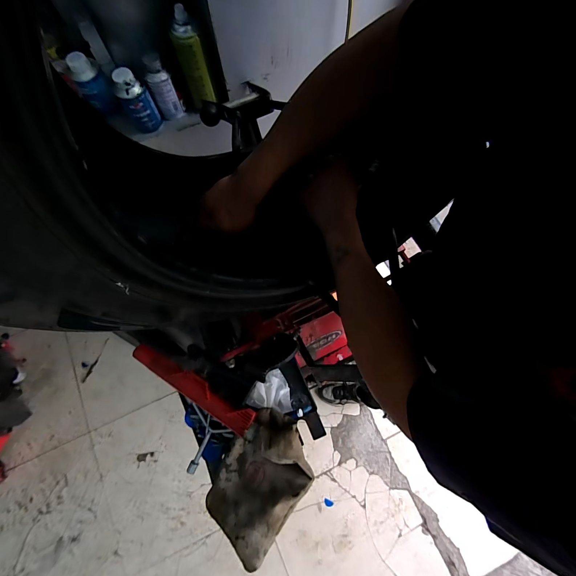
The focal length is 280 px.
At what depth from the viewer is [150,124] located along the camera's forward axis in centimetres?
63.2

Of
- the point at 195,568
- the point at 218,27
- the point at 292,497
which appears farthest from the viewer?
the point at 195,568

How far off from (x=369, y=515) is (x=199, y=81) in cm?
164.7

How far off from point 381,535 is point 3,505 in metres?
1.63

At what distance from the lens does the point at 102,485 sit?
124.6 centimetres

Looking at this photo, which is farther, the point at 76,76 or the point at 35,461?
the point at 35,461

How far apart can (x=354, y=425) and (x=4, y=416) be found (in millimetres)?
1446

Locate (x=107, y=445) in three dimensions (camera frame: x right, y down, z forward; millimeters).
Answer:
(-821, 717, 1283)

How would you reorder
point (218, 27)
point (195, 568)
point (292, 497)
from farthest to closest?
point (195, 568) > point (218, 27) > point (292, 497)

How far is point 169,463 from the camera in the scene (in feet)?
4.20

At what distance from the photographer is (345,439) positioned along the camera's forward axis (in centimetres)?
131.1

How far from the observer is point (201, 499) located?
48.88 inches

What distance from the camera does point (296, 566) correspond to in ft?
3.80

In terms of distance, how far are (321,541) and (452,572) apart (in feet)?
1.79

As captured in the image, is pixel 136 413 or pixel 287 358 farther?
pixel 136 413

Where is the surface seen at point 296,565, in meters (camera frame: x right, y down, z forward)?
(0.037, 1.141, 1.160)

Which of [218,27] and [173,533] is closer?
[218,27]

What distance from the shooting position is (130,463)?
128.0 centimetres

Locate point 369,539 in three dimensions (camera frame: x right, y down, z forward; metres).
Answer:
(0.345, 1.070, 1.200)

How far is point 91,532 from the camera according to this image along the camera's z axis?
120.9 centimetres

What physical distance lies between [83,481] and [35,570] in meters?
0.35

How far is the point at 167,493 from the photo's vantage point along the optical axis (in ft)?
4.08

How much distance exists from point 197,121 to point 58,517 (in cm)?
167.9
